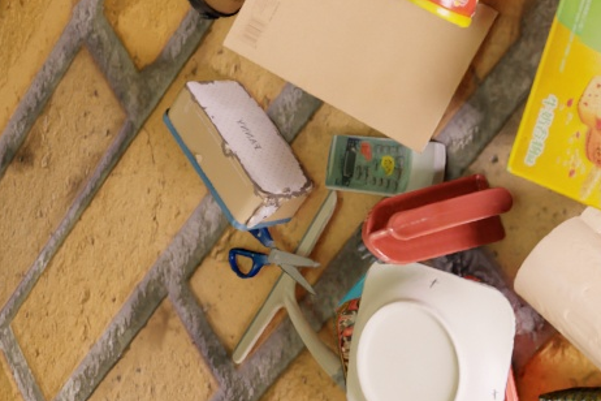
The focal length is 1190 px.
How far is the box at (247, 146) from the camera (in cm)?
124.6
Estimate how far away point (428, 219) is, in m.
1.004
